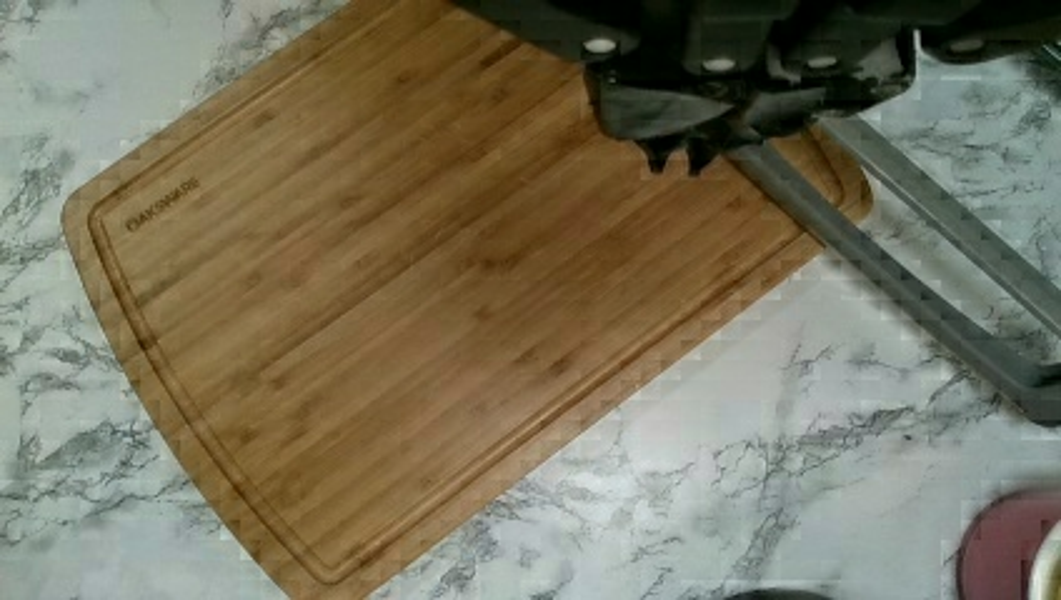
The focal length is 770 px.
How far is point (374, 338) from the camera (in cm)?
44.0
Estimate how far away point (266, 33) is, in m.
0.50
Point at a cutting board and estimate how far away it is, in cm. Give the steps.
Pixel: (414, 301)
Opposite edges: (274, 58), (566, 442)
Size in the image = √((566 - 274)² + (442 - 58)²) = 482 px
Real size ≈ 29.8 cm
Depth = focal length · real size / size in the image = 770 · 29.8 / 482 = 47.6 cm
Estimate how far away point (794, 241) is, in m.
0.44
